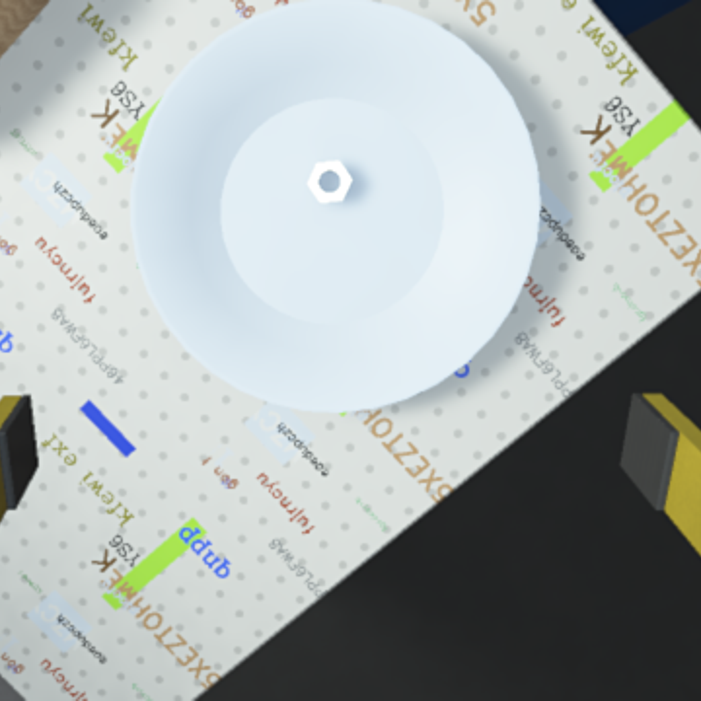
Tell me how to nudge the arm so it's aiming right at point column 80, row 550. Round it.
Before approaching point column 80, row 550, the arm must first move 0.12 m left and 0.22 m down.
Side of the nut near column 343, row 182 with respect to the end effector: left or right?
With respect to the fingers, the nut near column 343, row 182 is located on the right.
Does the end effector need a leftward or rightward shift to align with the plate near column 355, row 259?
To grasp the plate near column 355, row 259, the jaws have to slide right.
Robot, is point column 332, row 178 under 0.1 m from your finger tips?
no
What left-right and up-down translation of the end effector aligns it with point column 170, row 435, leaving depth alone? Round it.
Relative to where the gripper currently aims, point column 170, row 435 lies 0.07 m left and 0.15 m down.
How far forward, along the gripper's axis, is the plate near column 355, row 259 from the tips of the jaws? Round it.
The approach-axis offset between the TCP and the plate near column 355, row 259 is 0.30 m.
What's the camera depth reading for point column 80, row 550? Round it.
From the lens, point column 80, row 550 is about 0.49 m away.
